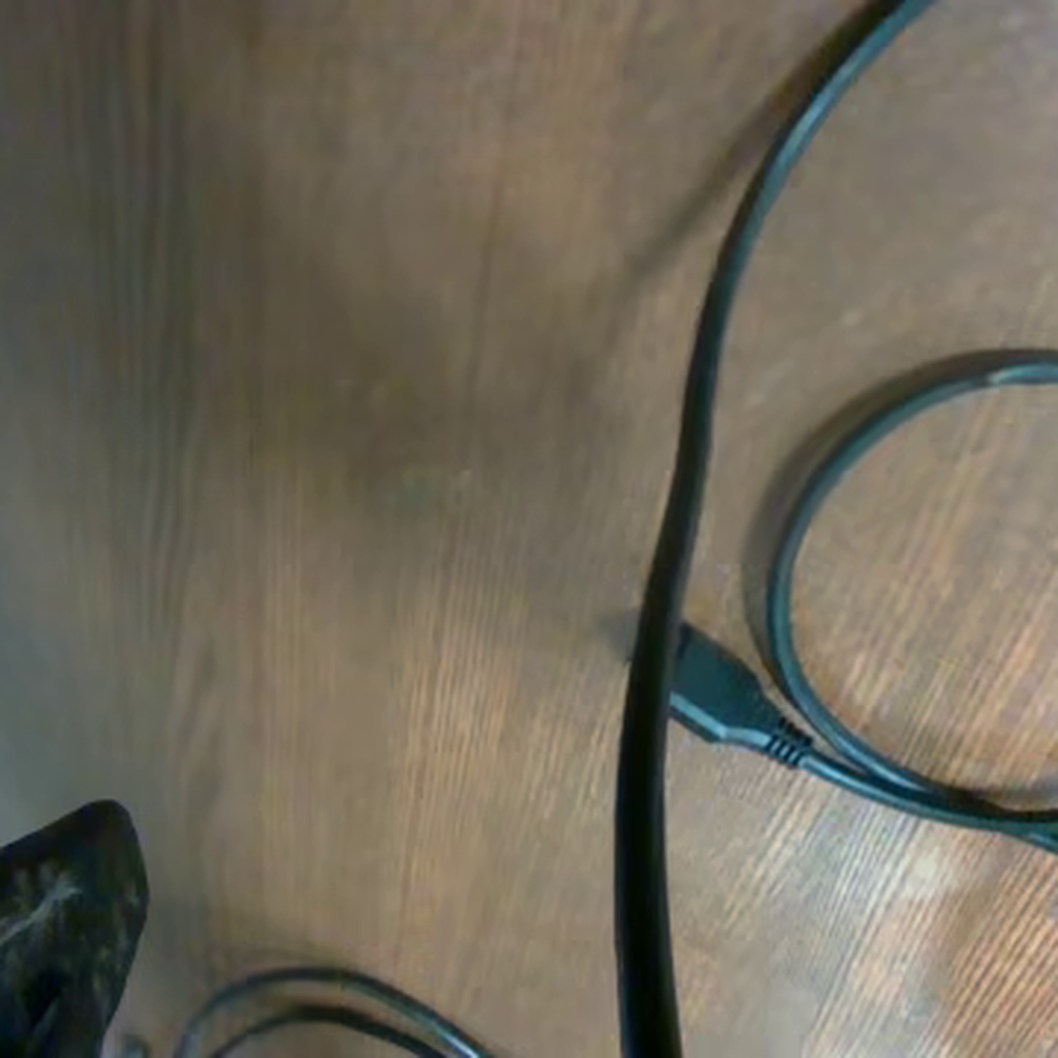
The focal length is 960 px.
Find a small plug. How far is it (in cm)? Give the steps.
Pixel: (724, 706)
Edge pixels: (705, 739), (754, 678)
Apparent size = √((754 - 705)² + (739 - 678)²) = 78 px
Real size ≈ 2.1 cm
Depth = focal length × real size / apparent size = 960 × 2.1 / 78 = 25.8 cm
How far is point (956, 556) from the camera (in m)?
0.213
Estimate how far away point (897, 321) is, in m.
0.191
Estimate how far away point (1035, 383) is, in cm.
18.9
